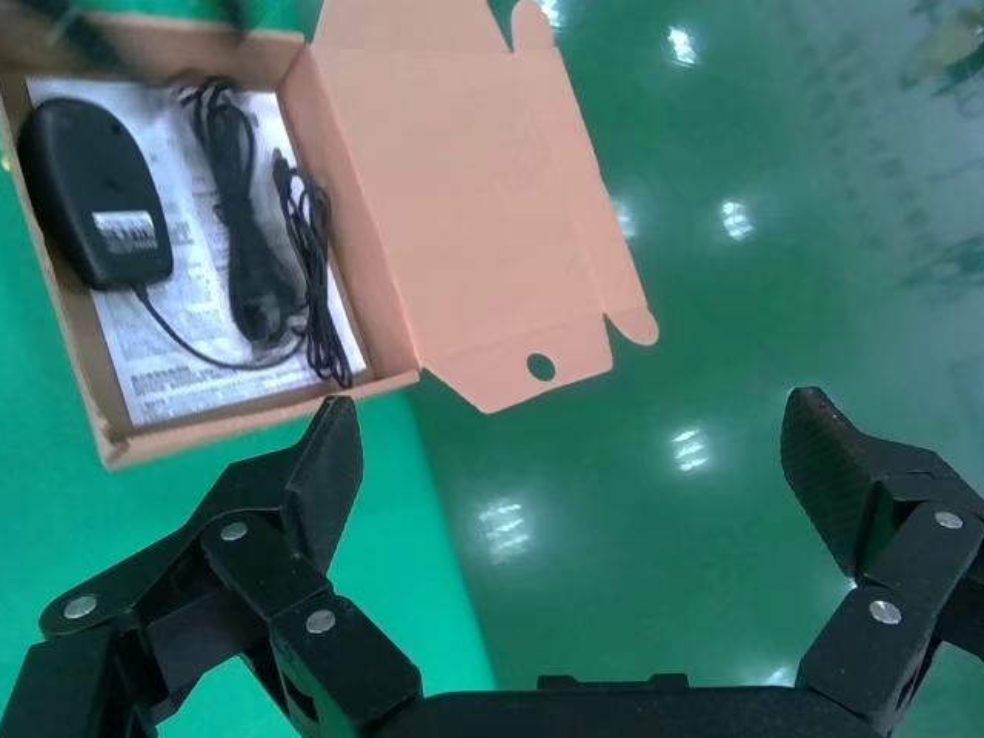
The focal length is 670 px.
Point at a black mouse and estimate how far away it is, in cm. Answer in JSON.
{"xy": [96, 191], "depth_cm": 36.8}
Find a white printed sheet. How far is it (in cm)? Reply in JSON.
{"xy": [171, 377], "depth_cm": 38.6}
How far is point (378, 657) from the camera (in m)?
0.078
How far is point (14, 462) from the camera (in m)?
0.330
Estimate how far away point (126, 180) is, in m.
0.384
